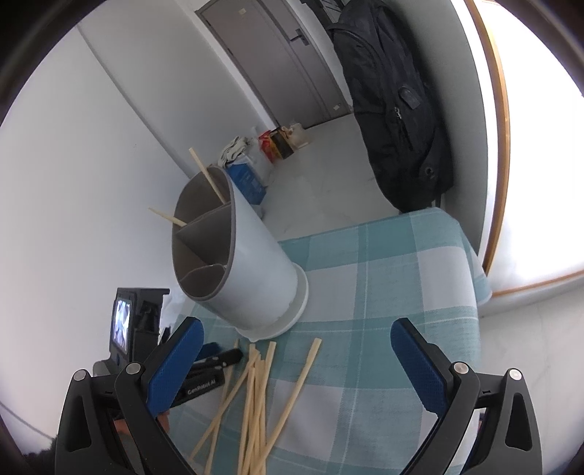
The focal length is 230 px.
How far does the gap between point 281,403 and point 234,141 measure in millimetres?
1534

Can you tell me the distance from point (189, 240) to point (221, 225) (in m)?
0.06

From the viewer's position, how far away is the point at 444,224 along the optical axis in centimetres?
23.6

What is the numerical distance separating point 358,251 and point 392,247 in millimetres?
45

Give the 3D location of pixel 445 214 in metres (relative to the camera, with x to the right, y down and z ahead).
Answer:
(0.190, -0.051, 0.245)

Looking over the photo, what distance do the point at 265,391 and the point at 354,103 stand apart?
43.8cm

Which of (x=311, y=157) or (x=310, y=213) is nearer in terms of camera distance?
(x=310, y=213)

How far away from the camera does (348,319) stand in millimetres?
225

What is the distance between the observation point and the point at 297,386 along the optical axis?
19.8cm

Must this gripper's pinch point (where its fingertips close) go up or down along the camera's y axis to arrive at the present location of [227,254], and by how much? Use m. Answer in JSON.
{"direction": "up", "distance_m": 0.037}

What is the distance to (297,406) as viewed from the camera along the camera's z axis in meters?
0.18

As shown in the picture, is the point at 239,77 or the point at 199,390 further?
the point at 239,77

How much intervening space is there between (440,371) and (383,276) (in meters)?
0.18

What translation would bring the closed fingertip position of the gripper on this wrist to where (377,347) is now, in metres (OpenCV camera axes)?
(0.073, 0.051, 0.061)

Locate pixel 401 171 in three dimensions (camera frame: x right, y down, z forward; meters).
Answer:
(0.190, -0.153, 0.366)

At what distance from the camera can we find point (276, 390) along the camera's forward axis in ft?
0.68

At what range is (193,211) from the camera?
0.793 feet

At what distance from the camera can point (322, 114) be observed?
211.6 centimetres

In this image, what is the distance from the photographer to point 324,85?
5.996 feet

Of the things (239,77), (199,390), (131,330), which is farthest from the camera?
(239,77)

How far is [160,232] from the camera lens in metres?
1.06

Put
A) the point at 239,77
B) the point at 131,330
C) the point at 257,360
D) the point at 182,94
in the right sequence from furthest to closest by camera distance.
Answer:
the point at 239,77
the point at 182,94
the point at 257,360
the point at 131,330

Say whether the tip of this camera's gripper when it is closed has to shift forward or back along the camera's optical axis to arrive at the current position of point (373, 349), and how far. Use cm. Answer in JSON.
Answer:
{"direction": "forward", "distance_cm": 6.1}

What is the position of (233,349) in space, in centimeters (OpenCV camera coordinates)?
(-8.1, 11.8, 25.4)

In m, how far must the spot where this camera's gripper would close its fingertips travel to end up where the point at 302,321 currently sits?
0.13

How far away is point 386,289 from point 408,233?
0.08 metres
